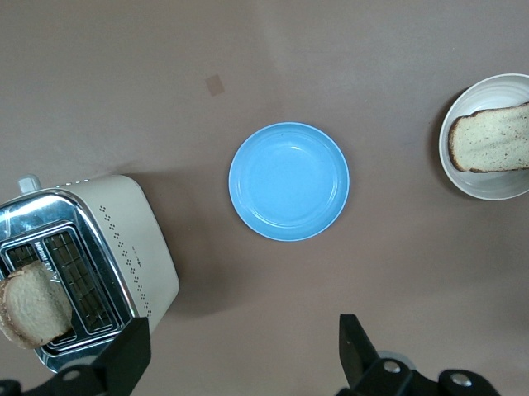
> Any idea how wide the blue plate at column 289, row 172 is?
About 19.9 cm
